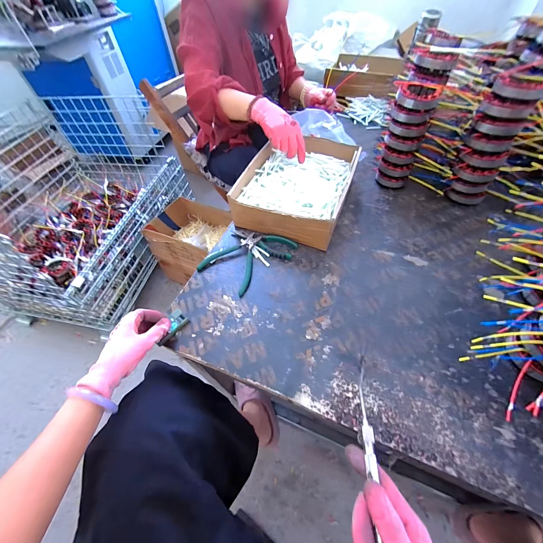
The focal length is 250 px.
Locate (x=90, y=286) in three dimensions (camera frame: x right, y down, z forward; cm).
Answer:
(-60.8, 5.1, 84.6)

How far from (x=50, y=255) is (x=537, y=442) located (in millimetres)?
1570

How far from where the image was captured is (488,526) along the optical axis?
51.9 centimetres

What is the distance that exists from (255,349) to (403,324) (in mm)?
271

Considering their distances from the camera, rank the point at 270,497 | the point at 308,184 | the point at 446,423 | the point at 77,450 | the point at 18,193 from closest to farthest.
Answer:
1. the point at 77,450
2. the point at 446,423
3. the point at 308,184
4. the point at 270,497
5. the point at 18,193

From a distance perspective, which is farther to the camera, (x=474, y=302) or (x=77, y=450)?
(x=474, y=302)

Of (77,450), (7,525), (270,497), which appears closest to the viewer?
(7,525)

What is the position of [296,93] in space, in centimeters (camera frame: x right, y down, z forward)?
(9.2, -65.8, 93.2)

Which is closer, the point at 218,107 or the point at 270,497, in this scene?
the point at 218,107

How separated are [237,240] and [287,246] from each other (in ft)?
0.389

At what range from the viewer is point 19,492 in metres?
0.263

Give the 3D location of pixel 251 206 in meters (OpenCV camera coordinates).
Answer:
(-0.042, -0.140, 0.541)

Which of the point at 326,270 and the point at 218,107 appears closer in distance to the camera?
the point at 326,270

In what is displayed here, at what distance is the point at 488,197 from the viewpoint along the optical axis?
2.079ft

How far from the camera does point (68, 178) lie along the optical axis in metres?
1.312

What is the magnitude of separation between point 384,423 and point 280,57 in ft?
3.488

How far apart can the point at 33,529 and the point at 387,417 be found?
440 millimetres

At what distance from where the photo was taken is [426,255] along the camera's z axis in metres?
0.548

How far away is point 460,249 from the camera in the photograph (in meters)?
0.559

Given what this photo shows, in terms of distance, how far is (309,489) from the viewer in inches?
29.45

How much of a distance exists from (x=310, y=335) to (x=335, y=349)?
4.9cm

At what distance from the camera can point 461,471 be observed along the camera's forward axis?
1.080 feet

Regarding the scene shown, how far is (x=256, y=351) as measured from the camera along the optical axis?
436mm
